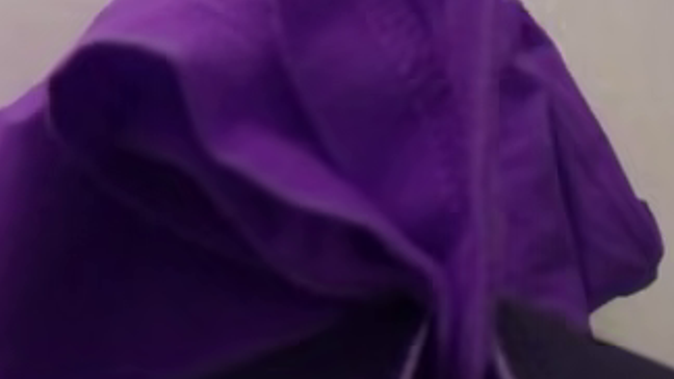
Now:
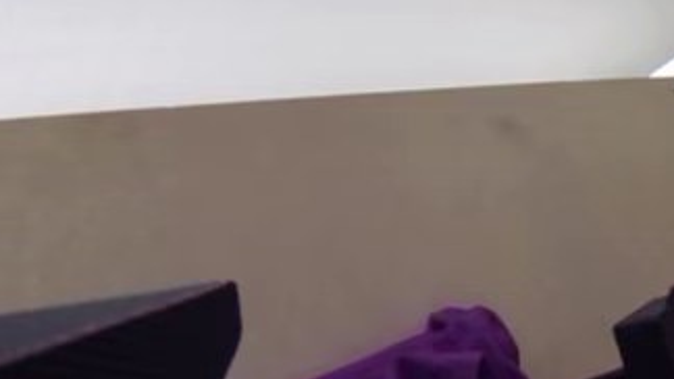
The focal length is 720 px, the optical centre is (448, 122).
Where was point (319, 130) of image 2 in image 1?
out of view
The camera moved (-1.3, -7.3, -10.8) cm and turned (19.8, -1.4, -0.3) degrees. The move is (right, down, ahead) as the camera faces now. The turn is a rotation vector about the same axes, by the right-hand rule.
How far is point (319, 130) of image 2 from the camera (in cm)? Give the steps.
Match in image 1: out of view, so can't triangulate
Estimated depth ≈ 47.9 cm
